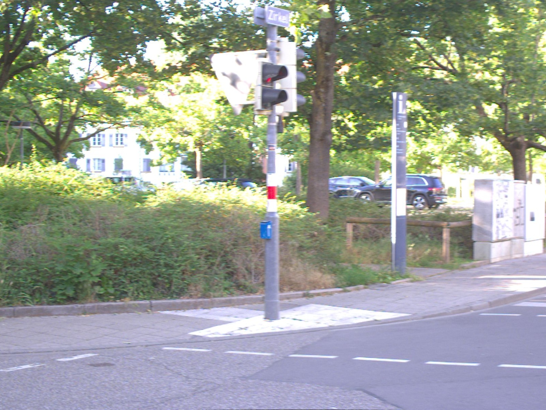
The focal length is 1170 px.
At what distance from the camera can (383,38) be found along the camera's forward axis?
24.4 m

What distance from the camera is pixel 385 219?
2066 cm

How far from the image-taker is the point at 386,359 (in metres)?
10.5

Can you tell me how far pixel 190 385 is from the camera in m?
9.25

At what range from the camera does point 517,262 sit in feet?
68.7

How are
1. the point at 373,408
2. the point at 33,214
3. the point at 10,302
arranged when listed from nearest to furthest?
the point at 373,408
the point at 10,302
the point at 33,214

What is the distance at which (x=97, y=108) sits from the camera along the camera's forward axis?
42.2m

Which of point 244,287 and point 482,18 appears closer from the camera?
point 244,287

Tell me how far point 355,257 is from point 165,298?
7403 millimetres

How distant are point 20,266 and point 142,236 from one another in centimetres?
156

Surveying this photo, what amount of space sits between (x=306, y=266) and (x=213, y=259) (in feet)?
5.53

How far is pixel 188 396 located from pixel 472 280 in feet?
32.9

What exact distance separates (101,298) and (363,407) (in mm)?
5969

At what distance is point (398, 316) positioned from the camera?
45.5 ft

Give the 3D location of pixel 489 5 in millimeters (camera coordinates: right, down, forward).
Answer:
(4217, -3852, 22665)

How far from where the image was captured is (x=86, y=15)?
88.3 ft

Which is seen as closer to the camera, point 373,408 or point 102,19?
point 373,408

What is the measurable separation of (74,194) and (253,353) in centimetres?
700

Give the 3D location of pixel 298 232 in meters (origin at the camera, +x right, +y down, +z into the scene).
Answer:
(0.36, 0.38, 16.18)

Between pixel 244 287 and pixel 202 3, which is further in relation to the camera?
pixel 202 3

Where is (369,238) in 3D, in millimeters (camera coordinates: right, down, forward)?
(1813, 631, 22057)

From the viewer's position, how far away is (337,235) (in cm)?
1821

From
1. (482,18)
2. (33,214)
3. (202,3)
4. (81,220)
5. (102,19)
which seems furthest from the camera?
(102,19)
